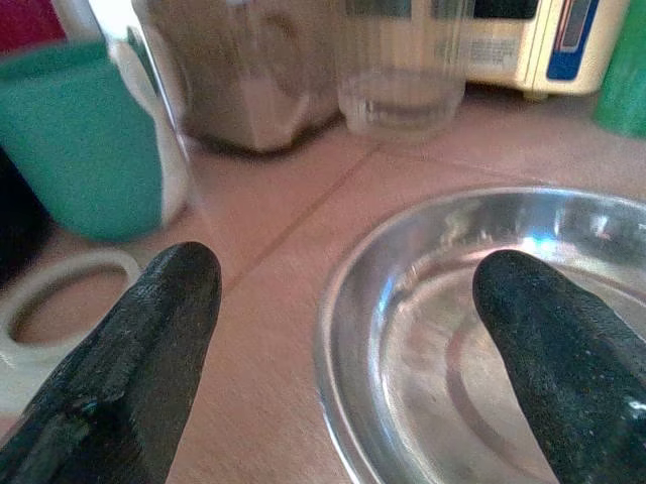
**Which of the spot at column 374, row 30 and the spot at column 522, row 391 is at the greater distance from the camera? Answer in JSON.**
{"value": "spot at column 374, row 30"}

**Compute the depth of the spot at column 573, row 336 in camera coordinates. (Unit: inches) Answer in JSON.**
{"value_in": 2.7}

**The spot at column 452, row 87: less than 20 inches from camera? Answer in JSON.**
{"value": true}

**Estimate the camera's range to the spot at column 292, row 29. (Unit: inches) Answer in JSON.**
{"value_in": 9.6}

**Is it the spot at column 191, row 78 or the spot at column 438, row 352 that's closer to the camera? Answer in JSON.**
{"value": "spot at column 438, row 352"}

**Estimate how far the spot at column 438, row 352 lies from the spot at column 573, row 336 in the physical scene. (Unit: inches) Answer in JSON.**
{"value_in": 3.8}

